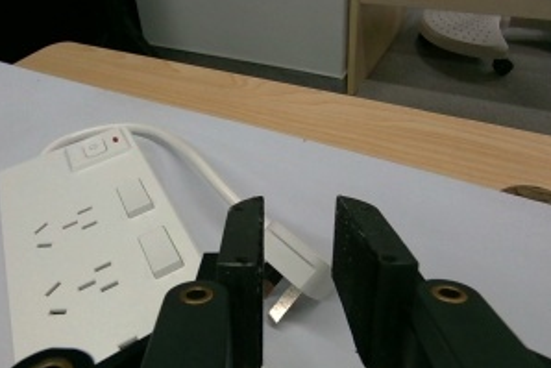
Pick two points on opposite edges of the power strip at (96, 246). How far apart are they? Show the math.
True span: about 8.3 cm
Endpoints: (8, 282), (176, 215)
Span in pixels = sqrt((176 - 8)^2 + (282 - 215)^2) = 181 px
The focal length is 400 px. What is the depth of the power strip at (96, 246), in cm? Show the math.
Distance from the camera = focal length * true span / span in pixels = 400 * 8.3 / 181 = 18.3 cm
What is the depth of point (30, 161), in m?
0.252
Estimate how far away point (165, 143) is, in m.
0.291
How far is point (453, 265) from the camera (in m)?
0.198
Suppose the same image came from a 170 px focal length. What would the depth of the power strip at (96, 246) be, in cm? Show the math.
Distance from the camera = focal length * true span / span in pixels = 170 * 8.3 / 181 = 7.8 cm
